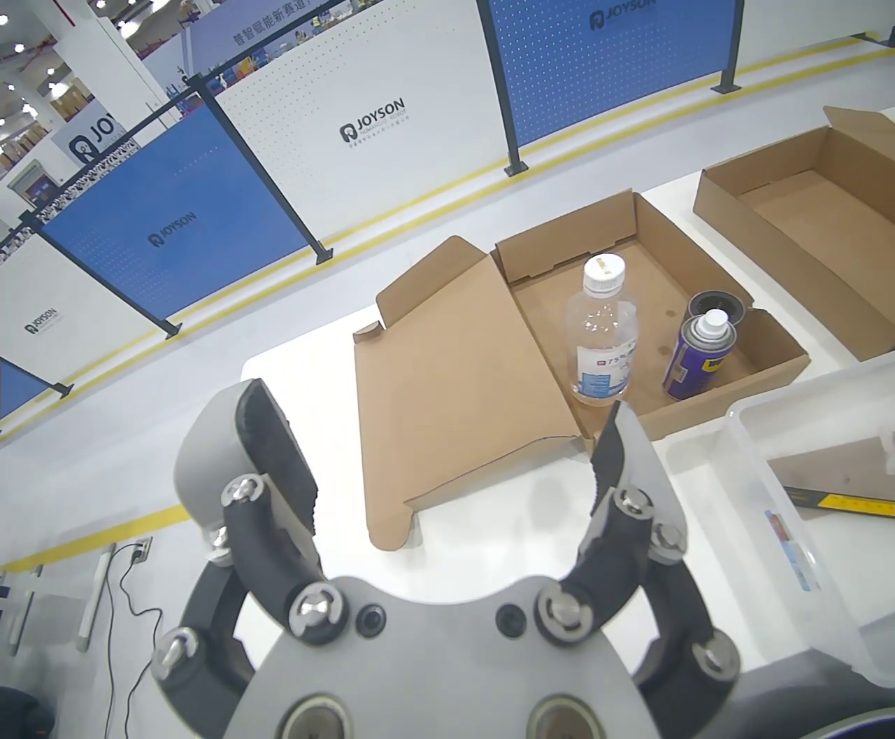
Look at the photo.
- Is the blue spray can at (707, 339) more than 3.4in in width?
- no
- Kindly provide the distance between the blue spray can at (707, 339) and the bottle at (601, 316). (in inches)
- about 3.9in
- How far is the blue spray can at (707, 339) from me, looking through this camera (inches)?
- about 11.2in
